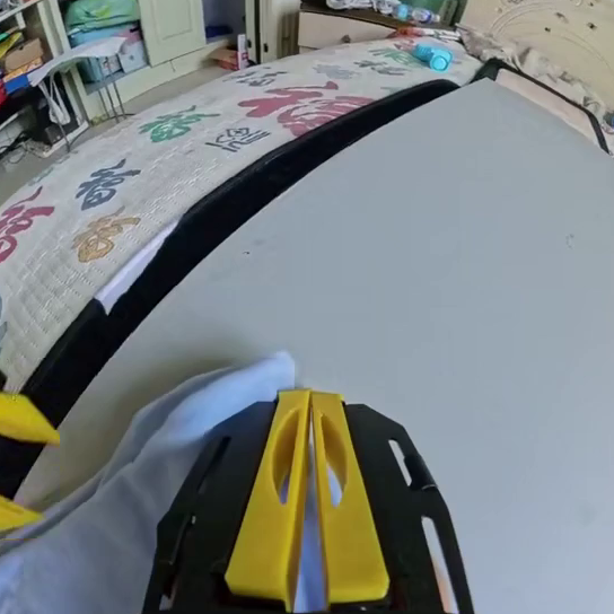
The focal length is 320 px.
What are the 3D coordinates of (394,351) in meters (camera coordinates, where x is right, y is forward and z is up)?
(0.058, 0.203, -0.028)

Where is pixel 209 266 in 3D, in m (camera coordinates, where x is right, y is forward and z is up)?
(-0.072, 0.235, 0.032)

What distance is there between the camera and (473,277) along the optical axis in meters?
0.250

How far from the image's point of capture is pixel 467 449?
169 mm

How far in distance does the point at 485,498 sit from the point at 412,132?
43.7cm

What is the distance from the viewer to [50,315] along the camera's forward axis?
220 mm

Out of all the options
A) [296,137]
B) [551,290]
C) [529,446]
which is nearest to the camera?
[529,446]

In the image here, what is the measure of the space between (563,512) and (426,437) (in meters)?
0.131

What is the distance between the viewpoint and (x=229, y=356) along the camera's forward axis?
7.66 inches

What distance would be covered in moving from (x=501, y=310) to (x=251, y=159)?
0.282 m

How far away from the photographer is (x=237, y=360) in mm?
192

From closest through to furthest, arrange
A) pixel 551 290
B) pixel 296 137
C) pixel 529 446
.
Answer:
pixel 529 446, pixel 551 290, pixel 296 137

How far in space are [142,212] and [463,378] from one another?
308 millimetres

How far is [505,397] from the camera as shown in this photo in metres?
0.190

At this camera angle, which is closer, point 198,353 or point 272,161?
point 198,353

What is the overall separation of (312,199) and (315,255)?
2.80 inches

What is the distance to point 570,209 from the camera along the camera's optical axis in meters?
0.369

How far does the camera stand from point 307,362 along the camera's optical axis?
0.639 feet

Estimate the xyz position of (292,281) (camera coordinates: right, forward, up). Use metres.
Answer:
(-0.010, 0.230, 0.019)

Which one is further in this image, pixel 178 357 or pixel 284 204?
pixel 284 204

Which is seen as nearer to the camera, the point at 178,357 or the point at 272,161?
the point at 178,357

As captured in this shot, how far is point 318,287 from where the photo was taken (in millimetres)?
228

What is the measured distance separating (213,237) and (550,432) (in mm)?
305
